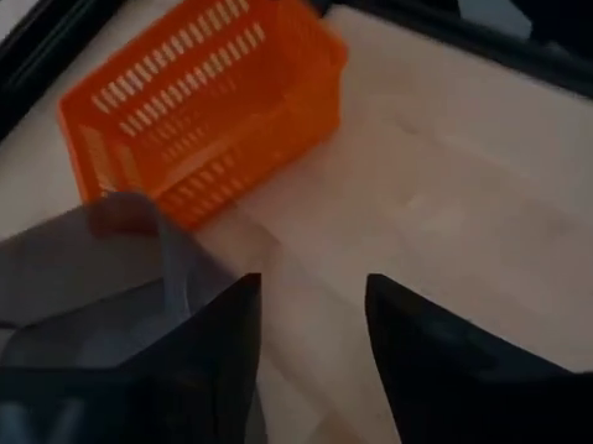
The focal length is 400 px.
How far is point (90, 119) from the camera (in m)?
0.256
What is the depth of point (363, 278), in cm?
20.0
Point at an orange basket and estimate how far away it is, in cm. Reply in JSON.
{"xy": [209, 104], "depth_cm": 27.2}
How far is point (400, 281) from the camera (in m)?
0.194
